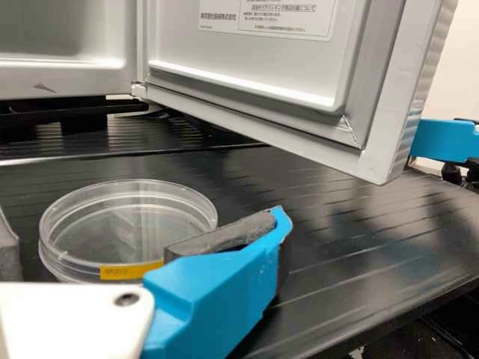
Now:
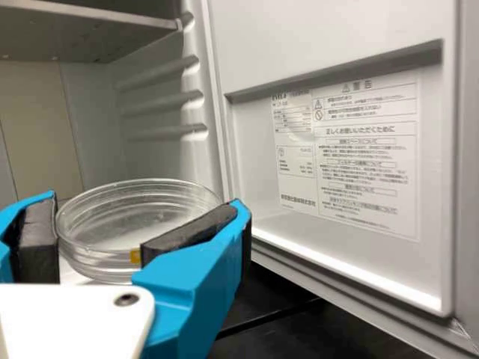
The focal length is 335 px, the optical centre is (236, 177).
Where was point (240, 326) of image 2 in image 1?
[137, 154]
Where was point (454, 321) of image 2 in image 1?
[342, 118]
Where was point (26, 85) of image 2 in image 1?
out of view
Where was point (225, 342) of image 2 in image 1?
[118, 161]
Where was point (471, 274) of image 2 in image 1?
[368, 64]
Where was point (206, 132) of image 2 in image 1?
out of view
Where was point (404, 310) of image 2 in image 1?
[299, 118]
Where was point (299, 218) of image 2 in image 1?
[216, 39]
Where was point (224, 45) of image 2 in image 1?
out of view
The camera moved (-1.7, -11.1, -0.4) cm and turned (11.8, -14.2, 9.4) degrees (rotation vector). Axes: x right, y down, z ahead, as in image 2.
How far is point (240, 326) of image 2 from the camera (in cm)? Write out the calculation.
Same point in image 1: (137, 154)
Lens distortion: small
Without the rotation = (137, 154) rotated by (-11.8, 14.2, -9.4) degrees = (225, 232)
Disparity in y = 232 − 326 = -94 px
Pixels from centre = 232 − 177 = 55 px
Depth = (focal length × move down − pixels from centre × move ahead) / disparity = (335 × (-11.1) − 55 × (-0.4)) / (-94) = (-3718.5 − (-22)) / (-94) = -3696.5 / (-94) = 39.3 cm
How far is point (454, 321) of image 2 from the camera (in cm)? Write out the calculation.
Same point in image 1: (342, 118)
Lens distortion: small
Without the rotation = (342, 118) rotated by (-11.8, 14.2, -9.4) degrees = (433, 160)
Disparity in y = 160 − 321 = -161 px
Pixels from centre = 160 − 177 = -17 px
Depth = (focal length × move down − pixels from centre × move ahead) / disparity = (335 × (-11.1) − (-17) × (-0.4)) / (-161) = (-3718.5 − 6.8) / (-161) = -3725.3 / (-161) = 23.1 cm
